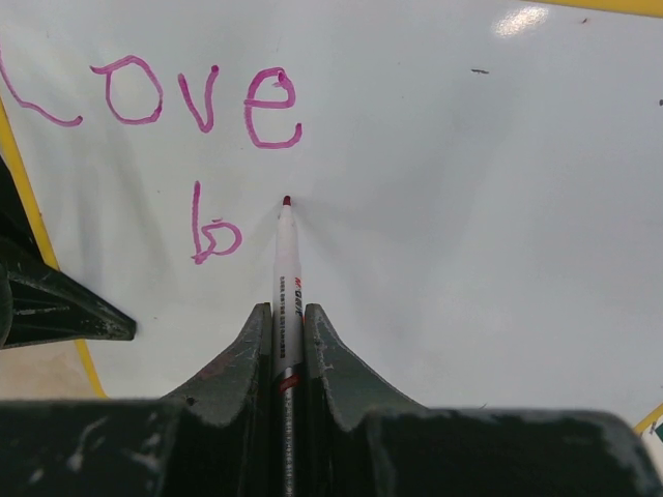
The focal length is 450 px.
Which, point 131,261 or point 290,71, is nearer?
point 290,71

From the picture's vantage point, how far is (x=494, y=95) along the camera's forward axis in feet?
0.532

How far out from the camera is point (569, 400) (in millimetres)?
275

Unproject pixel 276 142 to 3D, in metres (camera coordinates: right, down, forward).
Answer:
(-0.022, -0.041, 0.174)

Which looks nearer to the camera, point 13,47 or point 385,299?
point 13,47

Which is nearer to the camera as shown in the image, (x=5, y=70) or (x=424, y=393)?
(x=5, y=70)

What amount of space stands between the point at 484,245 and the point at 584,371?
116 mm

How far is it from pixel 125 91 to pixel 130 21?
0.082 feet

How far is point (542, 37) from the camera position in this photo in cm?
14.9

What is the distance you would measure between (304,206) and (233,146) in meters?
0.039

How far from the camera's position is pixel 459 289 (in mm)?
220

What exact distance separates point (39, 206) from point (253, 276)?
0.335 ft

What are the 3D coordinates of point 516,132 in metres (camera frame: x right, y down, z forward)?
(0.069, -0.043, 0.171)

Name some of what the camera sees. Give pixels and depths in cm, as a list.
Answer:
- whiteboard (508, 228): 19.8 cm
- marker (287, 259): 15.6 cm

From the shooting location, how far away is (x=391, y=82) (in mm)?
159

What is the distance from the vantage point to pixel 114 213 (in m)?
0.196

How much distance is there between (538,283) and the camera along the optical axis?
0.714 feet

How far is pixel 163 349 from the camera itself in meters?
0.256
